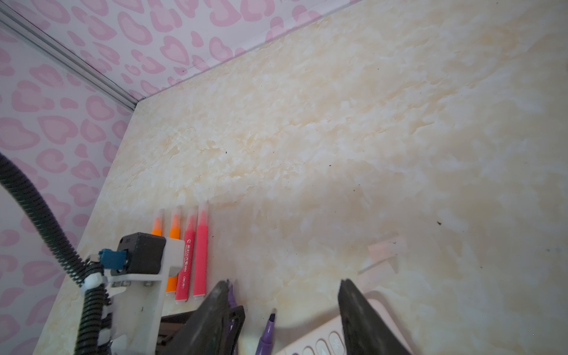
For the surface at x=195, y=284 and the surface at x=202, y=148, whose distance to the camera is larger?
The surface at x=202, y=148
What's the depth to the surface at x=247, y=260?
Approx. 27.4 cm
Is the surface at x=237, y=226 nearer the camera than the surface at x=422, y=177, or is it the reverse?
The surface at x=422, y=177
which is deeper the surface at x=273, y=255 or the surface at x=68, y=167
The surface at x=68, y=167
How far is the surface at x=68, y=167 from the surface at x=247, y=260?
Approx. 62.3 cm
